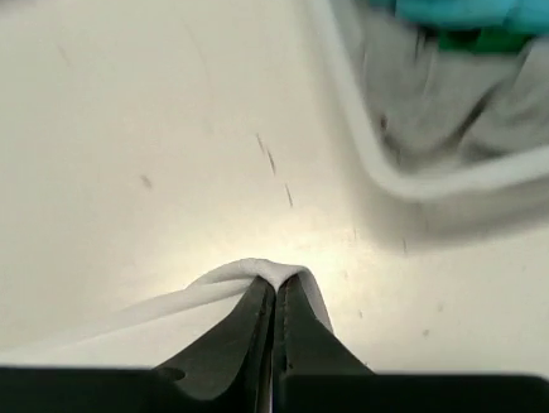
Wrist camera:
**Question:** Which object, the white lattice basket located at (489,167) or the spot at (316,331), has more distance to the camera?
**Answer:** The white lattice basket located at (489,167).

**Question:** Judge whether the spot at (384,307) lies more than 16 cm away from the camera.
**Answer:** Yes.

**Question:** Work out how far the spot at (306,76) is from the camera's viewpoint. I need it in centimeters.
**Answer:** 44.7 cm.

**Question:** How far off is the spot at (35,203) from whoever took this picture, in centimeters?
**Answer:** 45.1 cm.

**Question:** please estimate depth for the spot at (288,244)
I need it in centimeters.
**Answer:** 40.8 cm.

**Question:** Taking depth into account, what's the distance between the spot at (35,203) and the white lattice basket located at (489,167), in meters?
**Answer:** 0.377 m.

